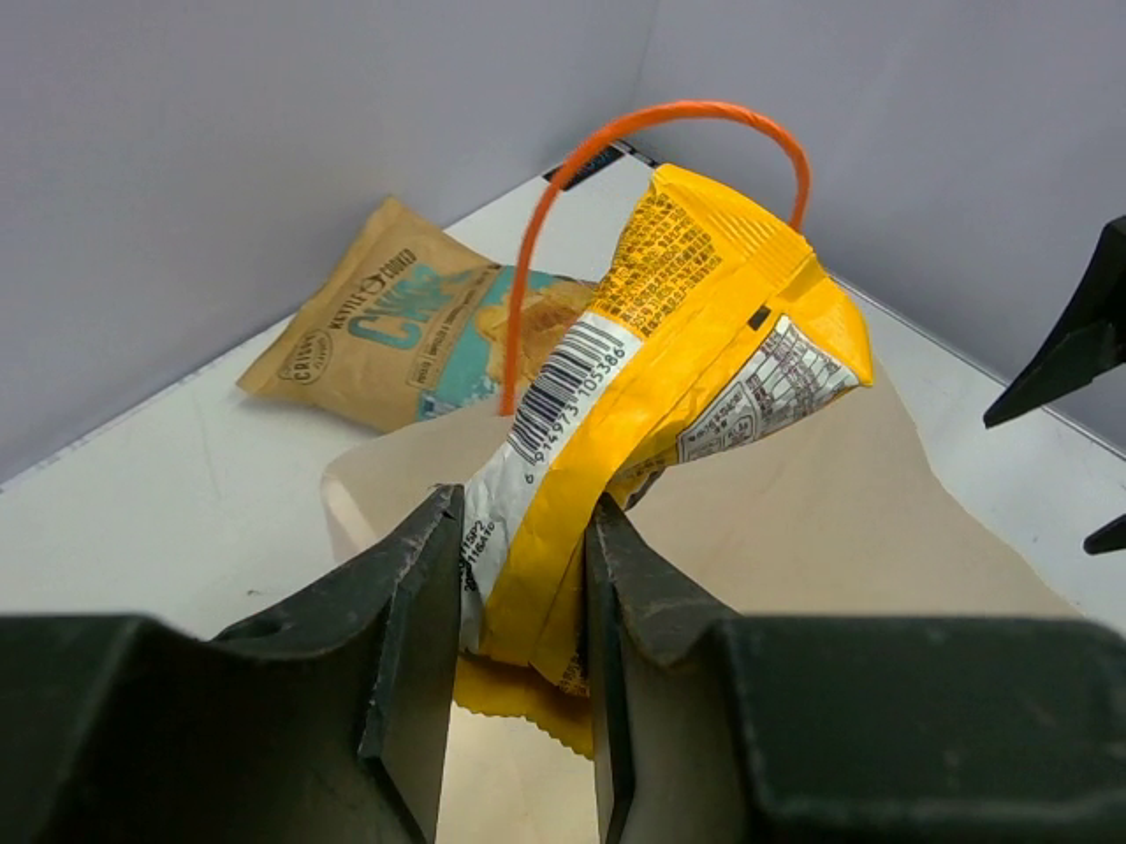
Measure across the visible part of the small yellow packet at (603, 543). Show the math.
Actual span ~ 11.1 cm
Opposite edges: (501, 714), (792, 228)
Apparent span = sqrt((792 - 501)**2 + (714 - 228)**2) = 566 px
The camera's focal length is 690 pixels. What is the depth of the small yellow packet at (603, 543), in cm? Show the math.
Depth = focal length * actual span / apparent span = 690 * 11.1 / 566 = 13.5 cm
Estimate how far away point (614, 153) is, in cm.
77.1
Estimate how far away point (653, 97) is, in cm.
77.3
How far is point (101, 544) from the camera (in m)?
0.441
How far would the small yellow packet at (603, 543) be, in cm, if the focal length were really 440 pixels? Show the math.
Depth = focal length * actual span / apparent span = 440 * 11.1 / 566 = 8.6 cm
